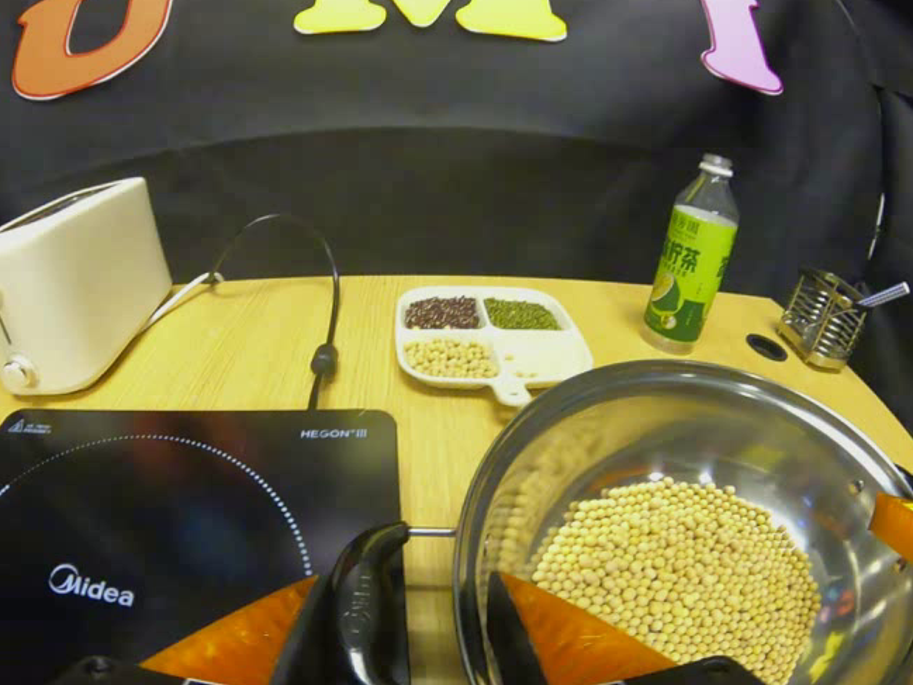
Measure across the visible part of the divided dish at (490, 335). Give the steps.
Real span ≈ 15.4 cm
Opposite edges: (396, 343), (589, 349)
Span in pixels = √((589 - 396)² + (349 - 343)²) = 193 px
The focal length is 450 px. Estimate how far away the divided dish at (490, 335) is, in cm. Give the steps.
Distance = focal length × real span / span in pixels = 450 × 15.4 / 193 = 35.9 cm
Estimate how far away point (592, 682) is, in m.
0.071
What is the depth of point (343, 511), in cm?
18.8
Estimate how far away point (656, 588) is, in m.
0.174
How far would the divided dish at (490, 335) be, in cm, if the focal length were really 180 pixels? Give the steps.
Distance = focal length × real span / span in pixels = 180 × 15.4 / 193 = 14.4 cm
